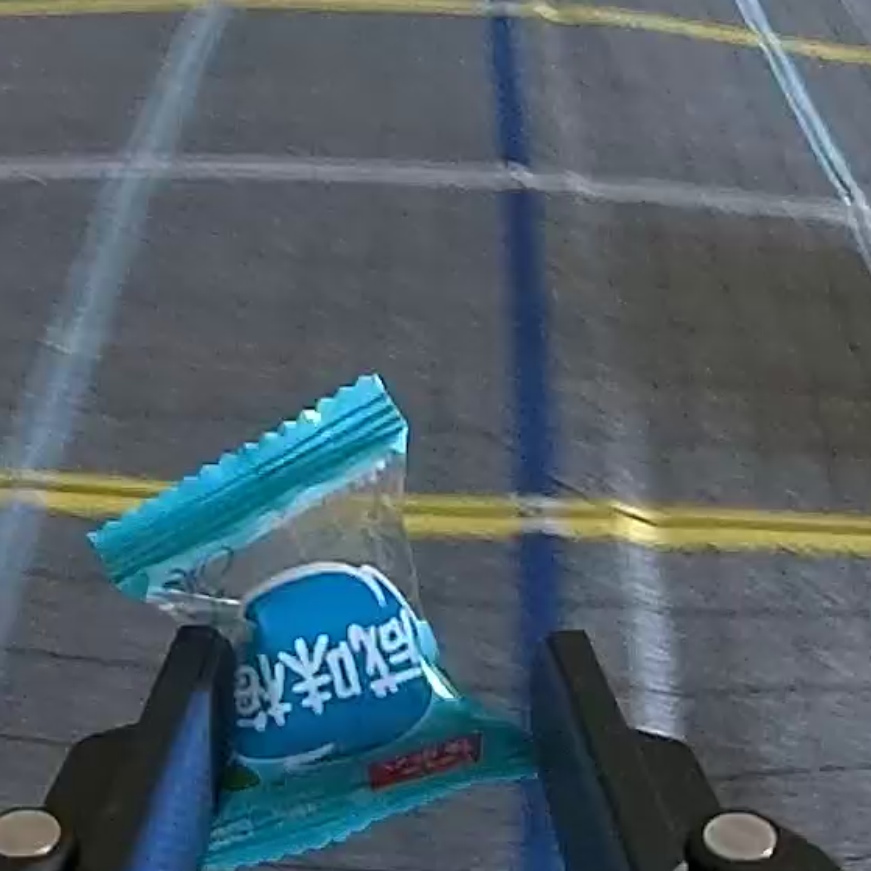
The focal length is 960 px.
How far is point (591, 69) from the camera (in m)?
0.296
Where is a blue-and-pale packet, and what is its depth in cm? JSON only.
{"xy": [279, 547], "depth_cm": 11.7}
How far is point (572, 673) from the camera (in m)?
0.101
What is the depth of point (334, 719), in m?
0.105
